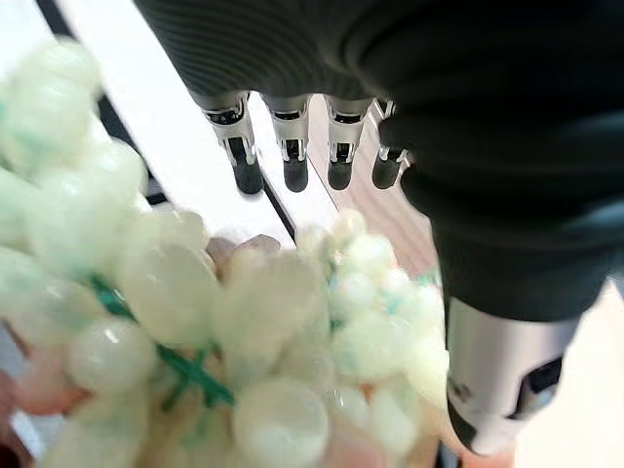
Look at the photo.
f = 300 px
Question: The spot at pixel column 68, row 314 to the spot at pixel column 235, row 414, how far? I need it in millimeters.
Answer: approx. 55mm

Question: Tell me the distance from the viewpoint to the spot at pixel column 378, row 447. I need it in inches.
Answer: approx. 4.2in

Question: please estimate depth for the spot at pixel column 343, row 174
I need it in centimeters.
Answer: approx. 16.3cm

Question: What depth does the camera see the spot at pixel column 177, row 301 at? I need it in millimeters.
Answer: approx. 88mm

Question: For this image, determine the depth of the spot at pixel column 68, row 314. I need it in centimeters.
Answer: approx. 8.7cm

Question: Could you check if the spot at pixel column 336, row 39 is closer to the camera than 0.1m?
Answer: yes

